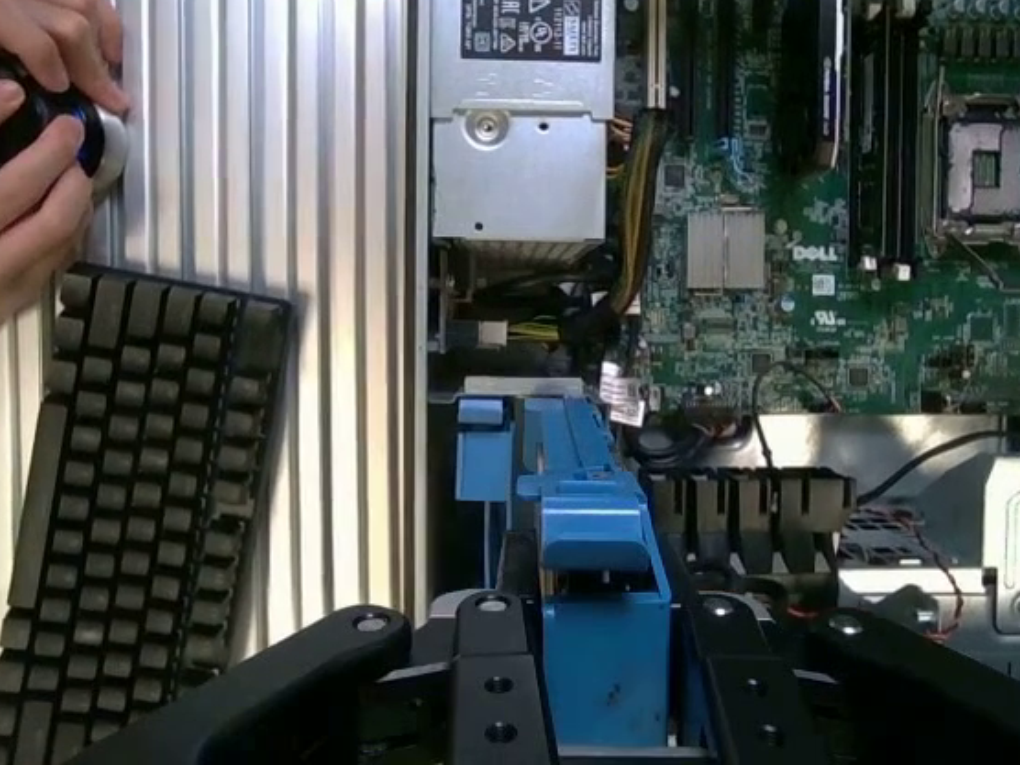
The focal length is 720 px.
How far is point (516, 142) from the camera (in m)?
0.263
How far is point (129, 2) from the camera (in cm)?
42.1
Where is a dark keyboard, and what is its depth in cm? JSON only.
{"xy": [156, 417], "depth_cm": 39.3}
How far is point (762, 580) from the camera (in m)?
0.321
